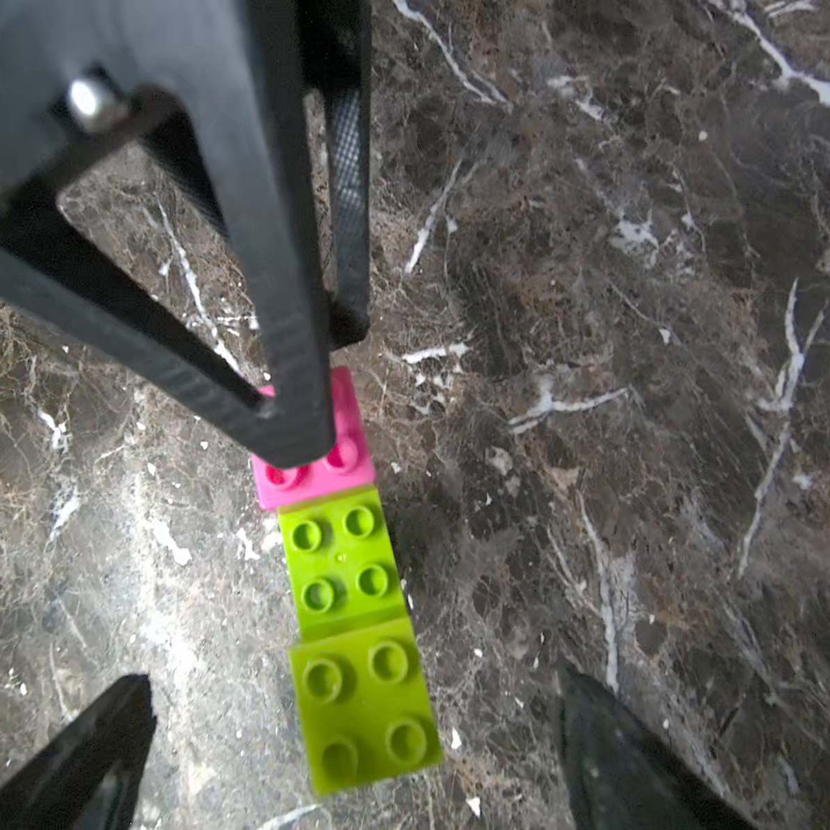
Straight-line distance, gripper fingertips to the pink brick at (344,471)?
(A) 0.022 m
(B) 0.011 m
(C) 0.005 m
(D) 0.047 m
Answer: (D) 0.047 m
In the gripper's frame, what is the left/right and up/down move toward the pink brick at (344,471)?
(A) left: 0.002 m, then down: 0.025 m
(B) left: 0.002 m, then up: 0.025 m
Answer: (B) left: 0.002 m, then up: 0.025 m
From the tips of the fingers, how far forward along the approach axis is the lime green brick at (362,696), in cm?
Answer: 0.9 cm
